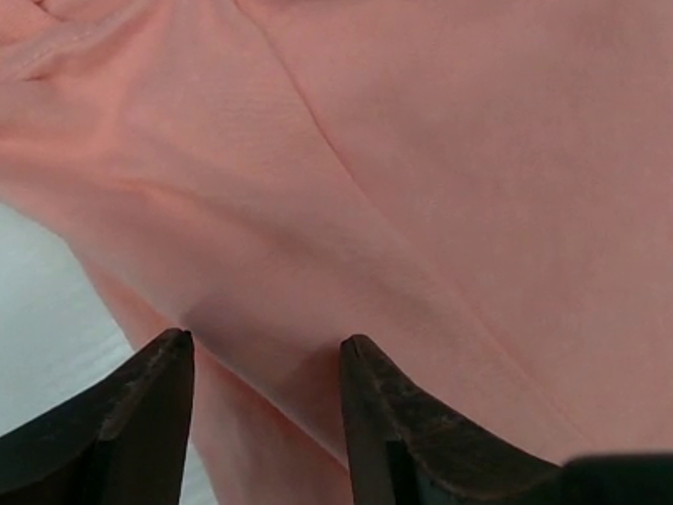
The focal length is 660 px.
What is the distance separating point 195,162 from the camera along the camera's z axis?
0.164 meters

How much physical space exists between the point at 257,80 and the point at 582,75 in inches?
3.17

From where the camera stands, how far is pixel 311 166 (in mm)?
165

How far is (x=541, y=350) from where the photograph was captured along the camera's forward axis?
0.169 meters

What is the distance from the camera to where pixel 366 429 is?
10.0 cm

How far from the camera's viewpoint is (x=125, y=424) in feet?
0.292

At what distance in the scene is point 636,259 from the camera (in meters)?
0.169

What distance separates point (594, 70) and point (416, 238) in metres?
0.060

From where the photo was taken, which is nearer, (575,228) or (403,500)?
(403,500)

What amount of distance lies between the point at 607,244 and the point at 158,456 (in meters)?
0.120

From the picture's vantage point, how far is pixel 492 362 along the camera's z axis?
0.168 metres

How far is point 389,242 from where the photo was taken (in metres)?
0.167

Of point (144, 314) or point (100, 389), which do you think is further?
point (144, 314)

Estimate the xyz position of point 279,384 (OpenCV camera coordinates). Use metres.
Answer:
(-0.014, 0.033, 0.165)

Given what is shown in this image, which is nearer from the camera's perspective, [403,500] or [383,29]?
[403,500]

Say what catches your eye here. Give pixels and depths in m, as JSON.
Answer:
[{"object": "pink cloth", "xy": [508, 107], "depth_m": 0.168}]

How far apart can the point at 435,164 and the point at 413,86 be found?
0.020 metres

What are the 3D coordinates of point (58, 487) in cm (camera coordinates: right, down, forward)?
(-2.8, 2.4, 6.4)
